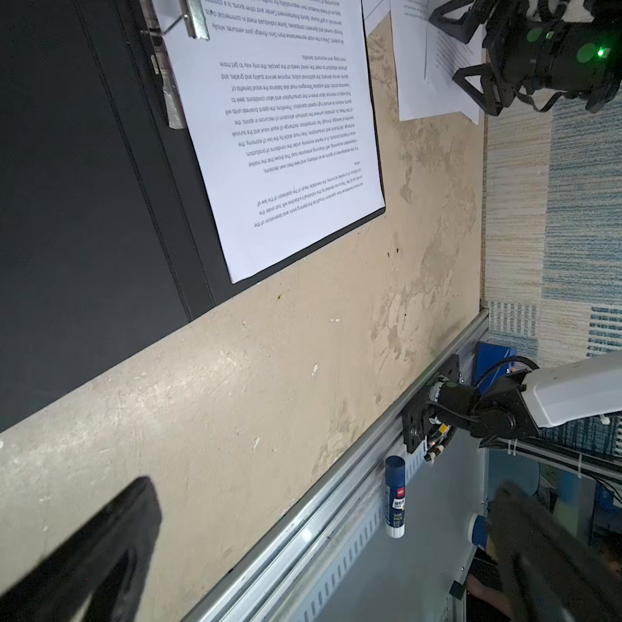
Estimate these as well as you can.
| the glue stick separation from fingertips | 401 mm |
